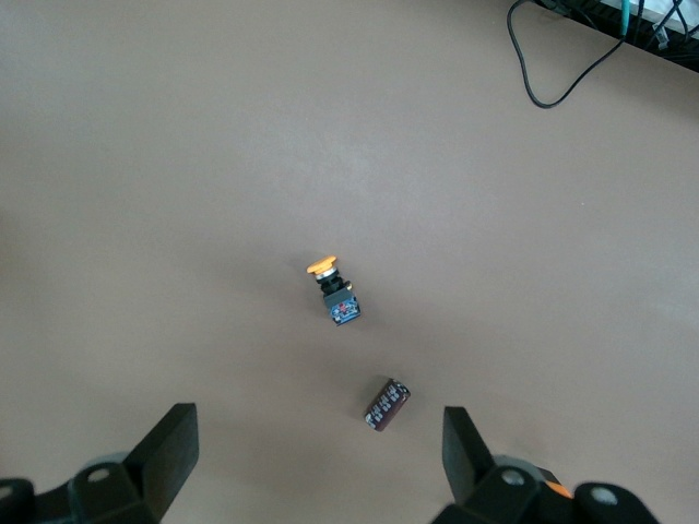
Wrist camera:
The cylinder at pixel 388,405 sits 52.4 cm from the camera.
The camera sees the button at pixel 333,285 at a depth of 50.9 cm.
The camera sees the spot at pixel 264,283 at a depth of 53.3 cm.
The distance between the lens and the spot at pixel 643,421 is 55.3 cm.
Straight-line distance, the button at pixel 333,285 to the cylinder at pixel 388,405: 16.5 cm.
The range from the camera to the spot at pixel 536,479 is 10.5 cm.
